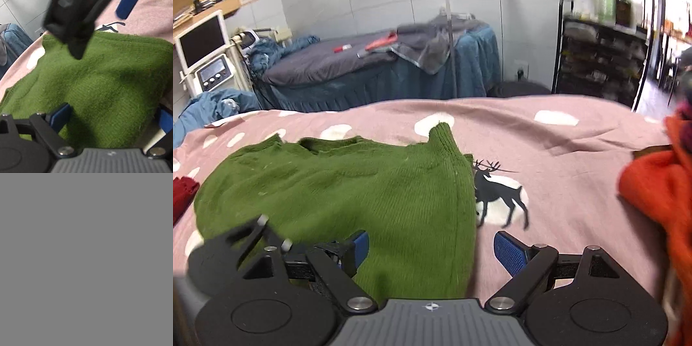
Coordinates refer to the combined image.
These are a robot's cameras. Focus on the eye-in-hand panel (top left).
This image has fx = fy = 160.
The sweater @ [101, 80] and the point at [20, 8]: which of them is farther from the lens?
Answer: the point at [20, 8]
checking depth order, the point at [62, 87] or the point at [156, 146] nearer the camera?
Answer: the point at [156, 146]
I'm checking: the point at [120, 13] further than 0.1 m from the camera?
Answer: yep
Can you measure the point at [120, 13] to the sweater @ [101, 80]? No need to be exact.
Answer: 0.09 m
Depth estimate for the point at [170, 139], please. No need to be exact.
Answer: 0.07 m
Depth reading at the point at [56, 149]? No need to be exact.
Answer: 0.07 m
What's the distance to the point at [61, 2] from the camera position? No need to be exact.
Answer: 0.07 m
